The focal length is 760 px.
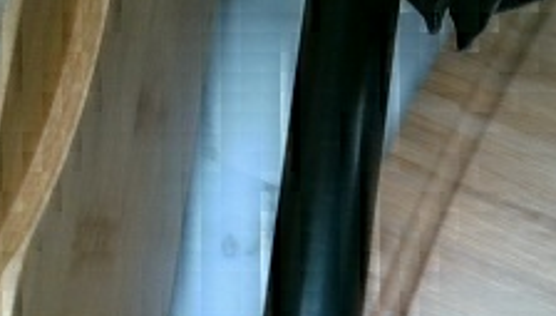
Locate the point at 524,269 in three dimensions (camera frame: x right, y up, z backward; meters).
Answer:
(0.072, -0.033, -0.222)

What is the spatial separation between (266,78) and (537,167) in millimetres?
92

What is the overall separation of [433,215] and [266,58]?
77 millimetres

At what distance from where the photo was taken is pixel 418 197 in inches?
9.14

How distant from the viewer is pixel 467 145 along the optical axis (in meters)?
0.23

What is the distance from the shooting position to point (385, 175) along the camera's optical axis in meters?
0.23

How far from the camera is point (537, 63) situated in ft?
0.76

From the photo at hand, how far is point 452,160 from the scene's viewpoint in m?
0.23

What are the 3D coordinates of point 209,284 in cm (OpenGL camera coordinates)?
(-2.2, -4.1, -25.0)

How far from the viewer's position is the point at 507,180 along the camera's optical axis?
0.23 m

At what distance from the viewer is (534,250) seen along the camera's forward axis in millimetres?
222

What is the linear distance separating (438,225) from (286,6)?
90 mm

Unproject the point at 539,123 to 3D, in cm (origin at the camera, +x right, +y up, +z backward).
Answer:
(7.9, 1.0, -22.8)

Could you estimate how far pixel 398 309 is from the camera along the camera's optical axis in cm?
22.8

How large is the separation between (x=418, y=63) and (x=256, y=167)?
6.3 cm

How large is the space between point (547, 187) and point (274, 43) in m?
0.10

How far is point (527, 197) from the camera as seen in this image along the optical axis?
0.23m
